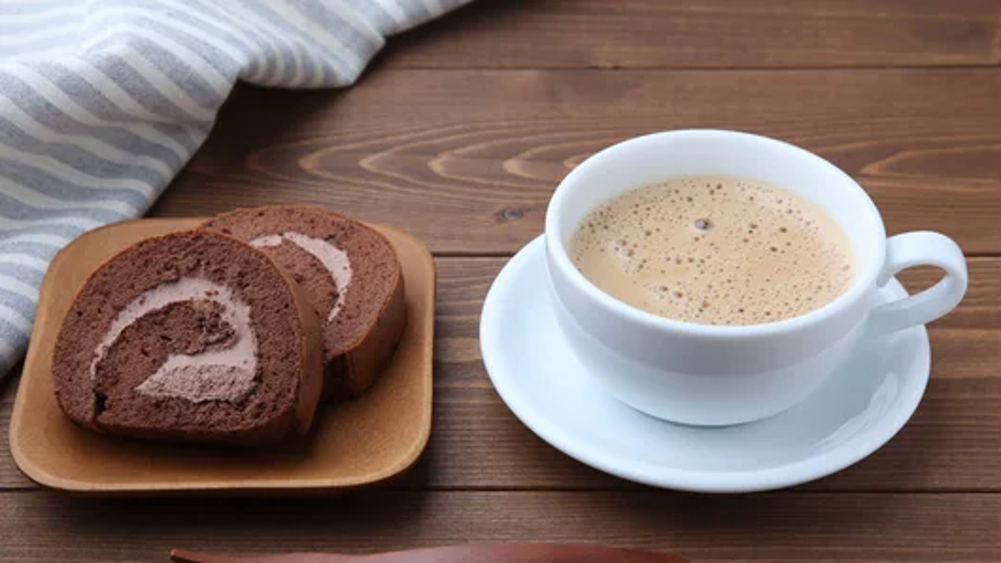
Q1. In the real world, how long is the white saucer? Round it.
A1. 13 cm

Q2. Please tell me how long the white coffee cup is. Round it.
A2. 13 cm

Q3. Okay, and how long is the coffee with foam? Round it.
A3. 9 cm

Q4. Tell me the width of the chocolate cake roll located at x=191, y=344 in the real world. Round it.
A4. 9 cm

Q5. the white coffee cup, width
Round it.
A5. 9 cm

